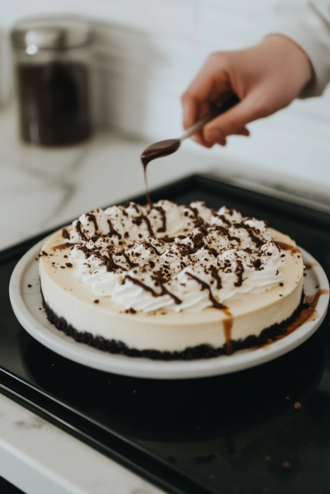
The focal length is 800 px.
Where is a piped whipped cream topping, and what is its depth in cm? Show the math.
Position in the image: (173, 255)
Edges: (70, 251), (283, 261)
Span in pixels = √((283 − 70)² + (261 − 251)²) = 213 px
Actual span ≈ 16.9 cm
Distance from the camera = focal length × actual span ÷ span in pixels = 800 × 16.9 ÷ 213 = 63.5 cm
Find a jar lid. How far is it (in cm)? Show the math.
Position in the image: (50, 34)
Edges: (10, 35), (89, 31)
Span in pixels = √((89 − 10)² + (35 − 31)²) = 79 px
Actual span ≈ 9.8 cm
Distance from the camera = focal length × actual span ÷ span in pixels = 800 × 9.8 ÷ 79 = 99.2 cm
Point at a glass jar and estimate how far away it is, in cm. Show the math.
Position in the image: (52, 79)
Edges: (49, 18), (56, 145)
Span in pixels = √((56 − 49)² + (145 − 18)²) = 127 px
Actual span ≈ 16.1 cm
Distance from the camera = focal length × actual span ÷ span in pixels = 800 × 16.1 ÷ 127 = 101.4 cm
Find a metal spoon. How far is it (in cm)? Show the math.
Position in the image: (192, 130)
Edges: (142, 162), (237, 96)
Span in pixels = √((237 − 142)² + (162 − 96)²) = 116 px
Actual span ≈ 11.0 cm
Distance from the camera = focal length × actual span ÷ span in pixels = 800 × 11.0 ÷ 116 = 75.9 cm
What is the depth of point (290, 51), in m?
0.797
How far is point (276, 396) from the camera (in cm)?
57.8
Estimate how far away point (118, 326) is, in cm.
58.0
